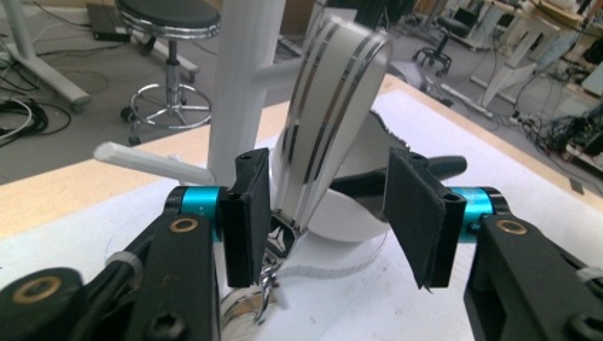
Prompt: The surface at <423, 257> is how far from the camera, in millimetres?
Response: Around 84 millimetres.

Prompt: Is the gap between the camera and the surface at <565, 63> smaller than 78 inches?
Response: No.

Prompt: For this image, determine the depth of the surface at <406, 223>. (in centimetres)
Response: Around 9.6 centimetres.

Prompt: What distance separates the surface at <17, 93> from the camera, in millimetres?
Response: Around 1228 millimetres.

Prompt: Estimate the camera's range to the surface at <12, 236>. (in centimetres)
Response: Around 22.5 centimetres.

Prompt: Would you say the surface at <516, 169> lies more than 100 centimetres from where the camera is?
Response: No.

